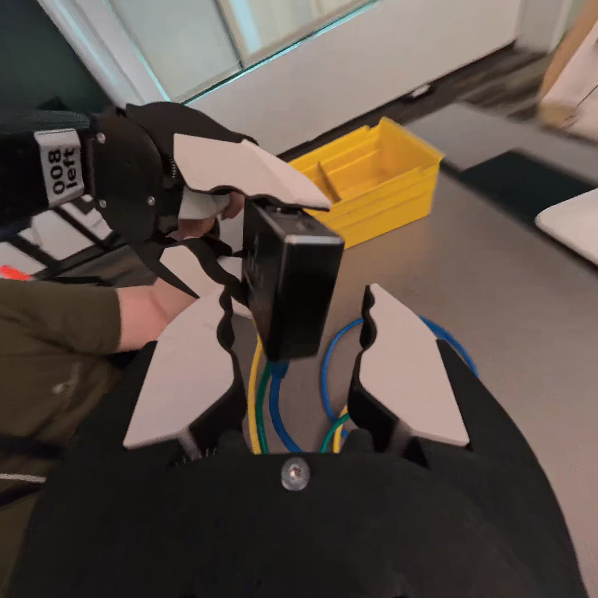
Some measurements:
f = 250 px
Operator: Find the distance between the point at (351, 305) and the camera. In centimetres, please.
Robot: 38.0 centimetres.
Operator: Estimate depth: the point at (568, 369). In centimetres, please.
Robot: 24.7 centimetres.
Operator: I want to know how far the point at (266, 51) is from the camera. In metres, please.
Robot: 2.128 metres.
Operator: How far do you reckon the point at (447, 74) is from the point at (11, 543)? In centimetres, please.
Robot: 381.8 centimetres.
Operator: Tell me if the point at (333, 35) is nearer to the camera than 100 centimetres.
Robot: No.
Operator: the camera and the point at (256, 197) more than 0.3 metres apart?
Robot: No.
